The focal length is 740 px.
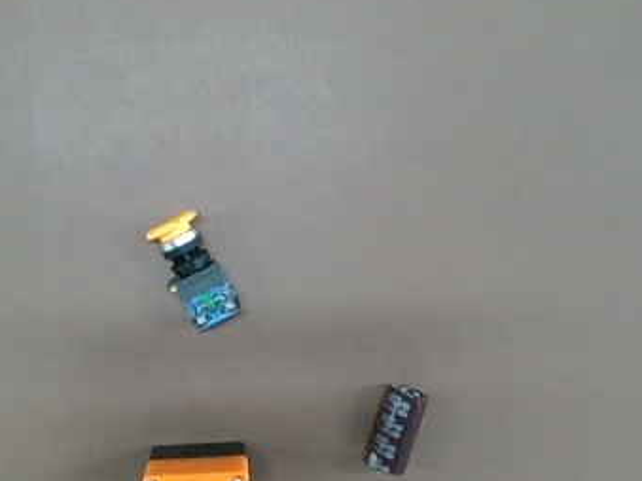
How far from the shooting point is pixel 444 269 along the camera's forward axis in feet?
1.82

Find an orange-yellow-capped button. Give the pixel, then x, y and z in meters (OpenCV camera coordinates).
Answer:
(197,269), at (-0.086, 0.021, 0.505)

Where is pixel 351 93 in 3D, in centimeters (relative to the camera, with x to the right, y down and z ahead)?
(2.0, -10.4, 53.7)

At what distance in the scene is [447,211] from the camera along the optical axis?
0.55 metres

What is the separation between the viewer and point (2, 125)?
0.50m

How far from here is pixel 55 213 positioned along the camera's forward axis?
51.3cm

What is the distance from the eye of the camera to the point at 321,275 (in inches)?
21.39

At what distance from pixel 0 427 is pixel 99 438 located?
7.4 cm

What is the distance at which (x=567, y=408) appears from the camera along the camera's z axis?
1.892ft

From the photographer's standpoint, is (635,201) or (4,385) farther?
(635,201)

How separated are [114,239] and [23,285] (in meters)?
0.07

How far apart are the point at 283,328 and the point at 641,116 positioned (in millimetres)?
304

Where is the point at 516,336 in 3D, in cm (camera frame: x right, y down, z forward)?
(14.6, 7.3, 56.7)

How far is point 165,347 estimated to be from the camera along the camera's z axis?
53.1 centimetres

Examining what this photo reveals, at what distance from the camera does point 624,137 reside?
566 mm

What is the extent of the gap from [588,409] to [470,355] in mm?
104

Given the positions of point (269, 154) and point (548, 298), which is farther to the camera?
point (548, 298)
